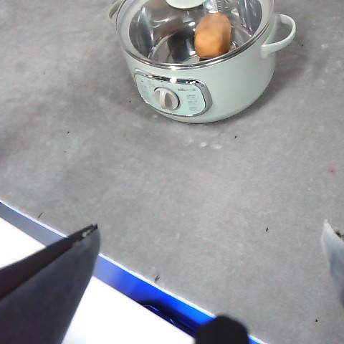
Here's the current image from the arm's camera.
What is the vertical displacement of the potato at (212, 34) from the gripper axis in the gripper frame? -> Estimate: 3.5 inches up.
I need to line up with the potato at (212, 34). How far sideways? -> 0.3 inches to the left, more or less.
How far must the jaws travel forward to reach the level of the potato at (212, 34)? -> Approximately 17.2 inches.
